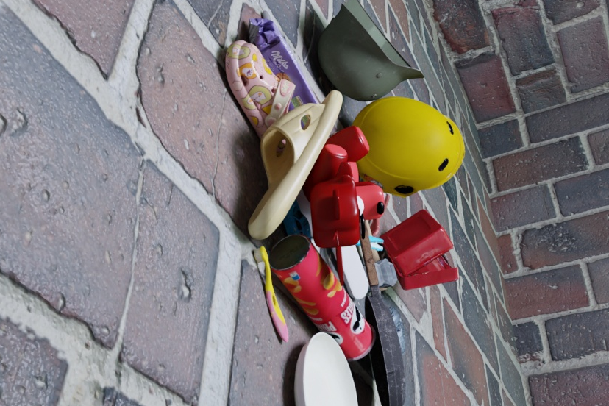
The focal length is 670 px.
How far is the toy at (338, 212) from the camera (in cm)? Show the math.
Edges: (355, 126), (341, 280)
Physical span parallel to the image plane ≈ 22.5 cm
Span in the image = sqrt((355 - 341)^2 + (280 - 126)^2) = 155 px
Depth = focal length * physical span / span in the image = 670 * 22.5 / 155 = 97.3 cm
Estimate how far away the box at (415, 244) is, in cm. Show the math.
Edges: (417, 211), (448, 282)
Physical span parallel to the image plane ≈ 16.2 cm
Span in the image = sqrt((448 - 417)^2 + (282 - 211)^2) = 77 px
Depth = focal length * physical span / span in the image = 670 * 16.2 / 77 = 141.0 cm
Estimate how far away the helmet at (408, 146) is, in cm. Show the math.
Edges: (357, 161), (463, 161)
Physical span parallel to the image plane ≈ 21.5 cm
Span in the image = 463 - 357 = 106 px
Depth = focal length * physical span / span in the image = 670 * 21.5 / 106 = 135.9 cm
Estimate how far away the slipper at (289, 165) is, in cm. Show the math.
Edges: (333, 90), (253, 239)
Physical span parallel to the image plane ≈ 23.9 cm
Span in the image = sqrt((333 - 253)^2 + (239 - 90)^2) = 169 px
Depth = focal length * physical span / span in the image = 670 * 23.9 / 169 = 94.8 cm
